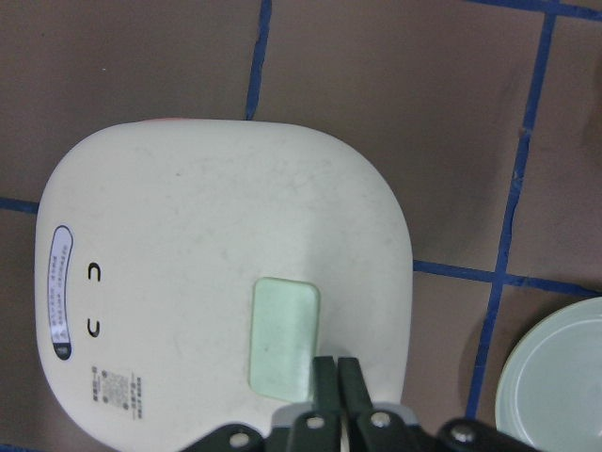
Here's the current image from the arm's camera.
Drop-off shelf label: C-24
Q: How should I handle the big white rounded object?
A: Hold it steady by its sides, since its surface looks smooth and could slip.
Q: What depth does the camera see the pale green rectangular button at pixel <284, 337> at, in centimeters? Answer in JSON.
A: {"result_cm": 19.4}
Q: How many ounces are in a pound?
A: 16 ounces
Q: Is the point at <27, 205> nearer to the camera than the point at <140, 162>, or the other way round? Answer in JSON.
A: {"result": "point at <140, 162>"}
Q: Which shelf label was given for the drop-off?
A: C-24
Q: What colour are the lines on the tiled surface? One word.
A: Blue
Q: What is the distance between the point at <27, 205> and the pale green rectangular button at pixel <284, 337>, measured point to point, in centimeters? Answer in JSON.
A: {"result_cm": 32.4}
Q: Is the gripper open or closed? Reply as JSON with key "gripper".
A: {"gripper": "closed"}
